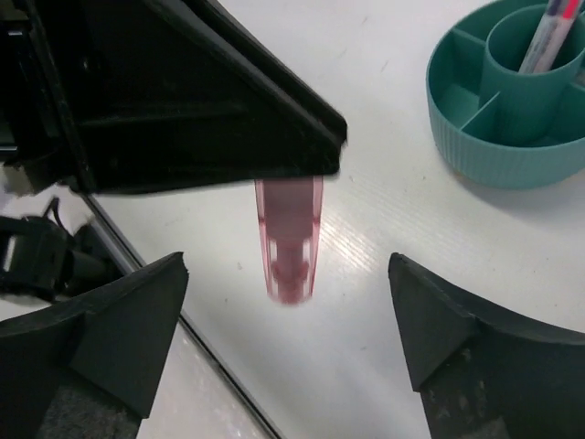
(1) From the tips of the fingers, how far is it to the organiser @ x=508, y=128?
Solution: 25.0 cm
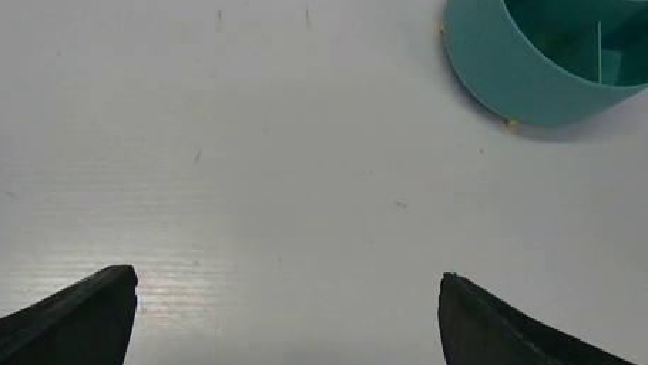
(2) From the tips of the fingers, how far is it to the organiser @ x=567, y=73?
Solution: 25.8 cm
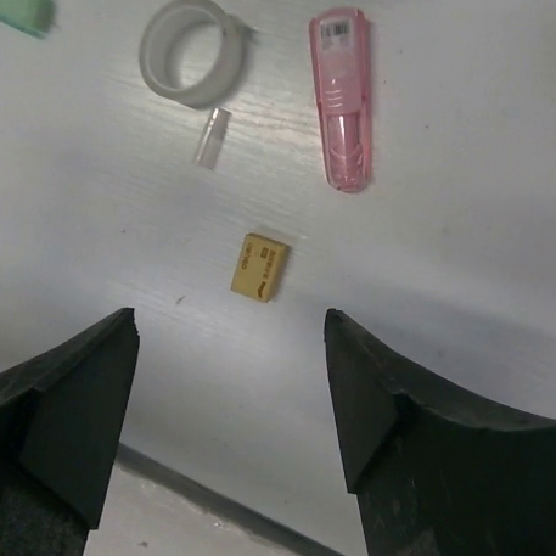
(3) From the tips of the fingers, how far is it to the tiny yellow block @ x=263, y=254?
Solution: 10.5 cm
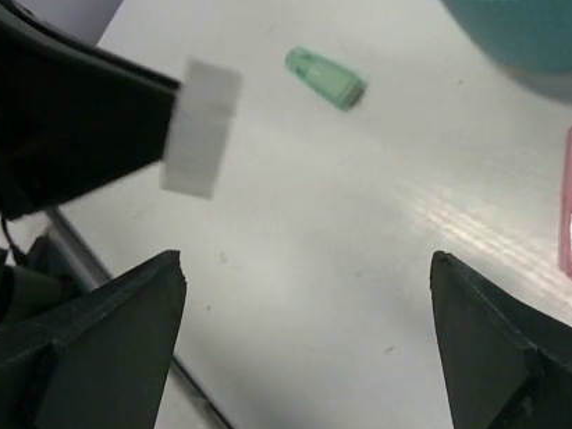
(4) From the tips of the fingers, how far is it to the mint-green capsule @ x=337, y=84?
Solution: 27.8 cm
